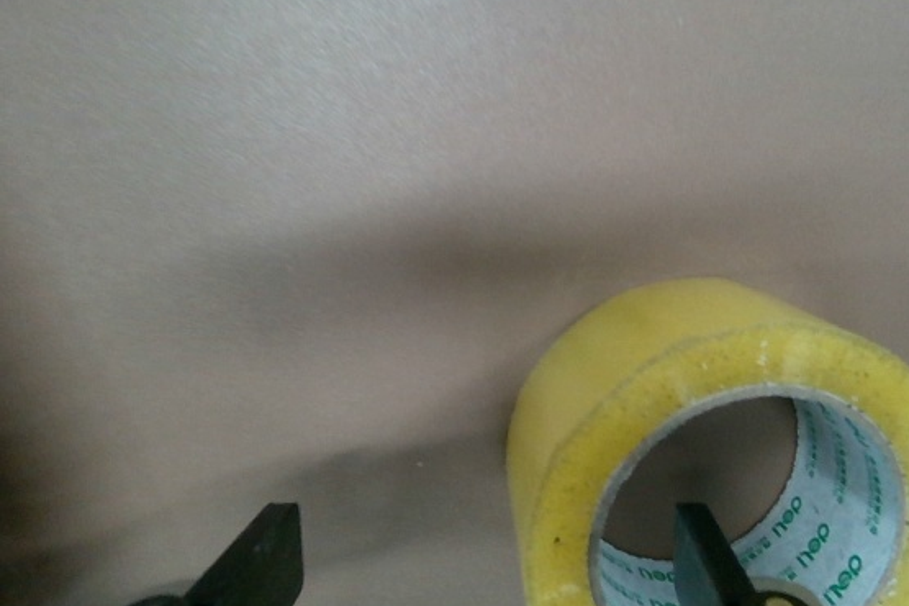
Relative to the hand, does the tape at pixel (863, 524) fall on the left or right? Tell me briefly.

right

